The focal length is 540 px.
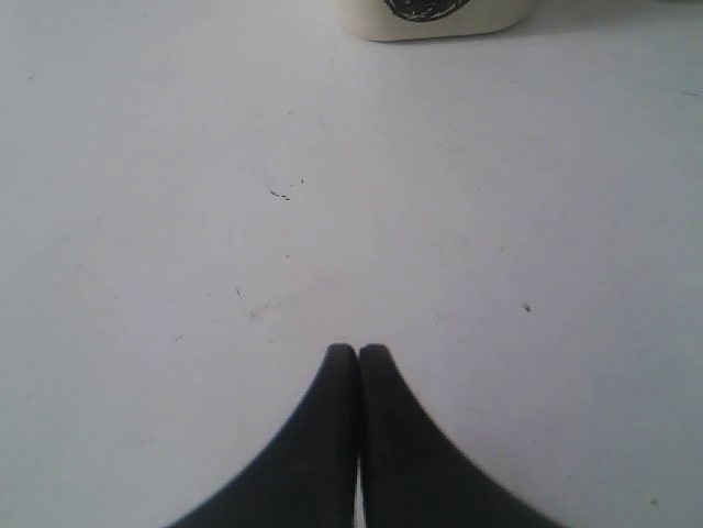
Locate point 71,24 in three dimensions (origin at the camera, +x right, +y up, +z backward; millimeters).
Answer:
(-243, 188, -478)

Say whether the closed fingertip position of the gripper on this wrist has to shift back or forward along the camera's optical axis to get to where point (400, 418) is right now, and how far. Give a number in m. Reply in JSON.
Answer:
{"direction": "back", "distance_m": 0.034}

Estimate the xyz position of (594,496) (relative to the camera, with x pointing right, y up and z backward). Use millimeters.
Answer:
(88, -92, -197)

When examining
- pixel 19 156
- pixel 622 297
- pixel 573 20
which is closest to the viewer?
pixel 622 297

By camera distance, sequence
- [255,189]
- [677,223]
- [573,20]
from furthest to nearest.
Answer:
1. [573,20]
2. [255,189]
3. [677,223]

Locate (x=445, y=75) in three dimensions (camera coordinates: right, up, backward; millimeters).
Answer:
(68, 116, -383)

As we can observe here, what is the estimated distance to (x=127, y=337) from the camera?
25.8 centimetres

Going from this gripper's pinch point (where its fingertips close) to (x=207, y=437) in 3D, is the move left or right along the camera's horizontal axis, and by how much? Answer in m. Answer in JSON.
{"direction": "left", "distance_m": 0.060}

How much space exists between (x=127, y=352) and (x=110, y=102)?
21.8 centimetres

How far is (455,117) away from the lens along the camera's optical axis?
35.1 centimetres

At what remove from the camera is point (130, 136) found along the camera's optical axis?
36.5 centimetres

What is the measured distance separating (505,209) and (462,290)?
0.06m

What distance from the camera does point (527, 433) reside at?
8.38 inches

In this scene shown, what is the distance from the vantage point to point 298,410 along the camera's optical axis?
0.09 metres

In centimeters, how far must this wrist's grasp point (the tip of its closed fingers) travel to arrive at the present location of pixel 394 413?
3.4

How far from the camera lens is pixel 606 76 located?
1.204ft

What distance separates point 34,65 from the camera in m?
0.44

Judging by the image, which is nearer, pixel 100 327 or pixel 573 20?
pixel 100 327

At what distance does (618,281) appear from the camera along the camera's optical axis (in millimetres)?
259

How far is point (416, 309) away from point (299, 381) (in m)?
0.06

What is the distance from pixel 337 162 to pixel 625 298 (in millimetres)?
173

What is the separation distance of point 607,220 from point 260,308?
18.4cm

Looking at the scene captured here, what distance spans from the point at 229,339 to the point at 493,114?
0.717ft

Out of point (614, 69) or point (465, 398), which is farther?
point (614, 69)

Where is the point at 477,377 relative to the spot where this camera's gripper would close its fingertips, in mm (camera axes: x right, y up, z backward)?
(52, -27, -110)

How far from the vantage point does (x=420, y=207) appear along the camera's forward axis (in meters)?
0.30
